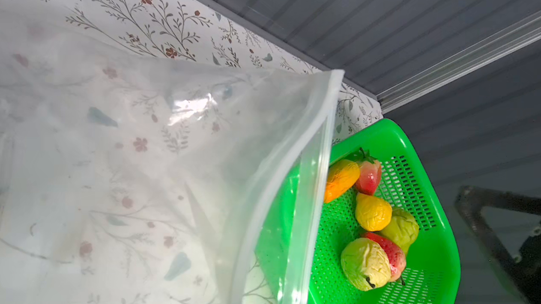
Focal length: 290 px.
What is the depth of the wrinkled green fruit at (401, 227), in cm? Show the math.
Real size ~ 5.5 cm
Opposite edges: (392, 241), (411, 213)
Size in pixels = sqrt((411 - 392)**2 + (241 - 213)**2) = 34 px
Distance = focal length * real size / size in pixels = 290 * 5.5 / 34 = 46.9 cm
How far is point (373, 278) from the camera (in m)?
0.381
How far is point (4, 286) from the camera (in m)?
0.209
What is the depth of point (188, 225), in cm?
30.9
